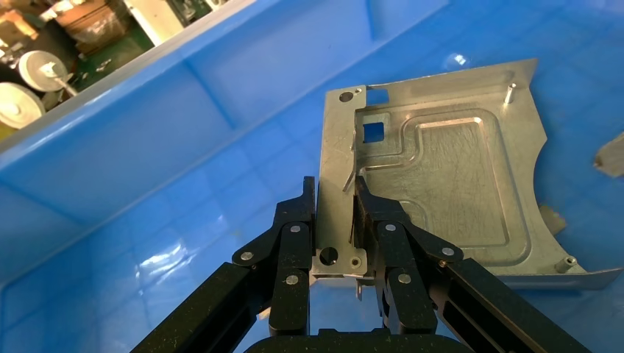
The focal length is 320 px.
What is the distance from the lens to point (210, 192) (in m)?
0.270

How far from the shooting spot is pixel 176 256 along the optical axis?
0.798 feet

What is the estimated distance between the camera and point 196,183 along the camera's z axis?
0.922ft

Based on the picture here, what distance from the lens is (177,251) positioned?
24.5 centimetres

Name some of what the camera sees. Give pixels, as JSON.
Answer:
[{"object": "blue bin", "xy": [221, 95]}]

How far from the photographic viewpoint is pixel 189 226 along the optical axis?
0.839 ft
